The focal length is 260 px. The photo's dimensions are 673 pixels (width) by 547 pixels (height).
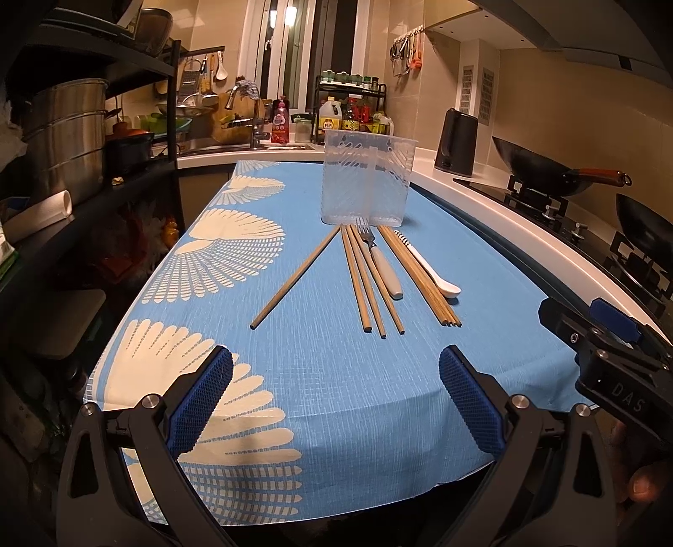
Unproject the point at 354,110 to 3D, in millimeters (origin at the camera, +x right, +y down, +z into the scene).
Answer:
(95, -889, 1214)

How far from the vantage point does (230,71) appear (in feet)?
3.445

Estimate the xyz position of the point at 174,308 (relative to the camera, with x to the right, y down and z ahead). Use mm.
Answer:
(-154, 33, 210)

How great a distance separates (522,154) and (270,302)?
2.195ft

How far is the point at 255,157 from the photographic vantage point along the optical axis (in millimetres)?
870

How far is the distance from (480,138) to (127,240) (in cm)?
147.7

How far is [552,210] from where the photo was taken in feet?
1.346

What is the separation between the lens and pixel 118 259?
0.541m

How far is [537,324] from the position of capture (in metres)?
0.234

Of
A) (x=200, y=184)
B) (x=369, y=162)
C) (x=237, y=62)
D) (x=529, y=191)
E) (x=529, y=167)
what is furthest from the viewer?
(x=237, y=62)

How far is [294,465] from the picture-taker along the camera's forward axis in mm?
126

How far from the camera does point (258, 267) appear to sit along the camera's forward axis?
0.950 ft

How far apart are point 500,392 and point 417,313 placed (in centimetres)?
16.9

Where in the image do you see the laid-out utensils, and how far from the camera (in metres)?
(384, 273), 0.281 metres

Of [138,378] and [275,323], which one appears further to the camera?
[275,323]

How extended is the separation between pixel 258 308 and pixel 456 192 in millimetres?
521

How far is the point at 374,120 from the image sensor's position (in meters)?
1.280
